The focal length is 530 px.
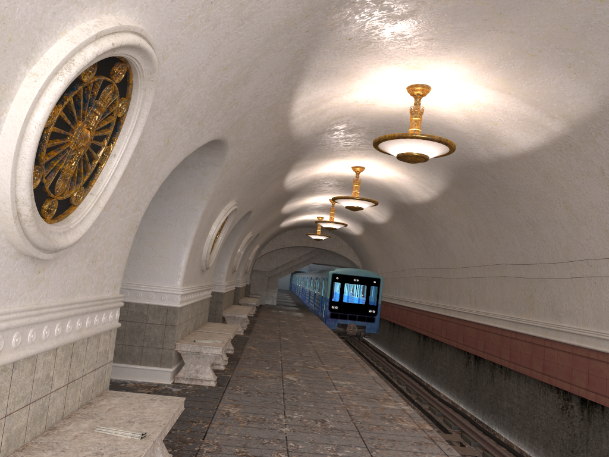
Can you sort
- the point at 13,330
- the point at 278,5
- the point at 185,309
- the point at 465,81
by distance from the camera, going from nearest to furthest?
1. the point at 13,330
2. the point at 278,5
3. the point at 465,81
4. the point at 185,309

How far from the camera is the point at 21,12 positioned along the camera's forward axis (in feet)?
5.96

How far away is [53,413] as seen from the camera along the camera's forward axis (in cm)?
306

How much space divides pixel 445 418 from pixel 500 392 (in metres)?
1.41

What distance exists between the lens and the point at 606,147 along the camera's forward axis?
5797 millimetres

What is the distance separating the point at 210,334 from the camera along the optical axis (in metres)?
8.18

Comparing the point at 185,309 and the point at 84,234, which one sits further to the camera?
the point at 185,309

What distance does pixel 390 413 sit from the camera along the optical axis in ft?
21.0

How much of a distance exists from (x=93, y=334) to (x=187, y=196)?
3.28 m

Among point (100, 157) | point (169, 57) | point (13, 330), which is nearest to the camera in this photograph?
point (13, 330)

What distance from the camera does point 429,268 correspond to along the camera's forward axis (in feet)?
47.9

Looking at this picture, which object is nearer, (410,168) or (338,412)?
(338,412)

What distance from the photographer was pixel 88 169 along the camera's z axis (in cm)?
286

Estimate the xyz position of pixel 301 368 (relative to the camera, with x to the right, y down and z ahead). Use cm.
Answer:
(-5, 237, 898)

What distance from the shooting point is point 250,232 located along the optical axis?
14.4m

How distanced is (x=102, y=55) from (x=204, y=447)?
11.2 feet

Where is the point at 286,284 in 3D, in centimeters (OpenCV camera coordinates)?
(-217, 666, 6321)

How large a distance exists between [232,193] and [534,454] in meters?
6.41

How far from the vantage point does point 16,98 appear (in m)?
2.01

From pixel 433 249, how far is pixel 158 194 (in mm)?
8820

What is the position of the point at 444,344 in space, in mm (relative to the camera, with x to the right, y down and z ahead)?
(3585, 2976, 13500)

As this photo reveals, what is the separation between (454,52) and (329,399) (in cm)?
442

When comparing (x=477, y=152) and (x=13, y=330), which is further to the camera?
(x=477, y=152)
